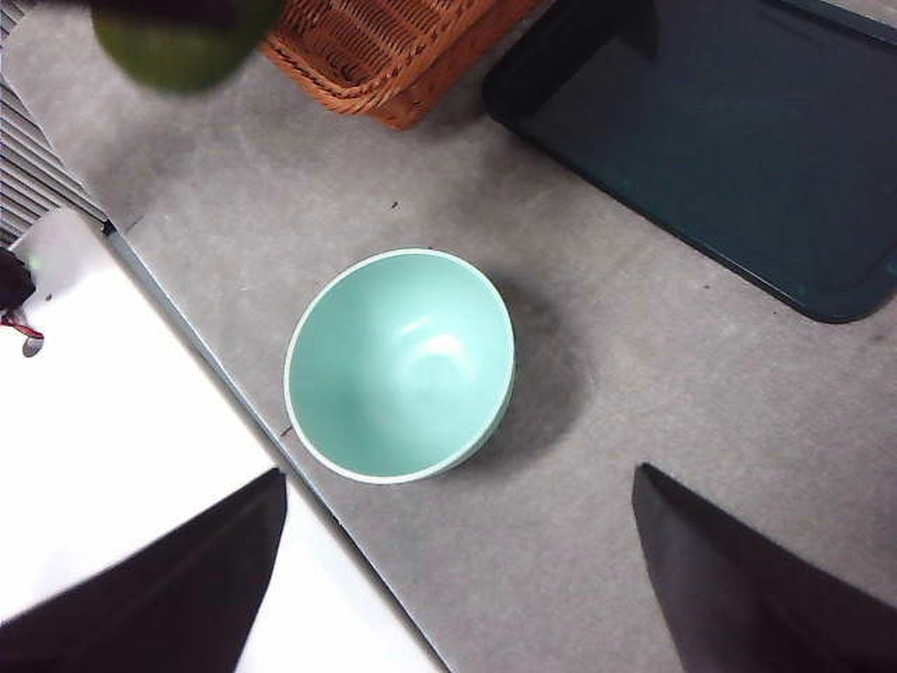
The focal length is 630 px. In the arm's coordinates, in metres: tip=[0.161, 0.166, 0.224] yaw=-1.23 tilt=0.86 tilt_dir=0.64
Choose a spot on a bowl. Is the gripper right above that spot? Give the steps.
Bowl: at (400, 368)
Where the gripper would land: (598, 575)
Offset right in the image ≈ -0.101 m
Offset up in the image ≈ 0.111 m
Image right, in the arm's axes = (cos(yaw), sin(yaw)) = (cos(-1.23), sin(-1.23)) = (0.334, -0.942)
Image up, in the arm's axes = (-sin(yaw), cos(yaw)) = (0.942, 0.334)
Move = offset right * image right + offset up * image up = -0.101 * (0.334, -0.942) + 0.111 * (0.942, 0.334) = (0.071, 0.132) m
Target = tip + move = (0.161, 0.166) + (0.071, 0.132) = (0.232, 0.298) m
Length of the move = sqrt(0.071^2 + 0.132^2) = 0.150 m
Lined up (within 0.02 m)? 0.150 >= 0.02, so no
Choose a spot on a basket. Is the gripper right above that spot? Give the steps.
Basket: at (359, 35)
Where the gripper would land: (598, 575)
Offset right in the image ≈ -0.138 m
Offset up in the image ≈ 0.373 m
Image right, in the arm's axes = (cos(yaw), sin(yaw)) = (cos(-1.23), sin(-1.23)) = (0.334, -0.942)
Image up, in the arm's axes = (-sin(yaw), cos(yaw)) = (0.942, 0.334)
Move = offset right * image right + offset up * image up = -0.138 * (0.334, -0.942) + 0.373 * (0.942, 0.334) = (0.305, 0.255) m
Target = tip + move = (0.161, 0.166) + (0.305, 0.255) = (0.466, 0.421) m
Length of the move = sqrt(0.305^2 + 0.255^2) = 0.398 m
Lined up (within 0.02 m)? 0.398 >= 0.02, so no
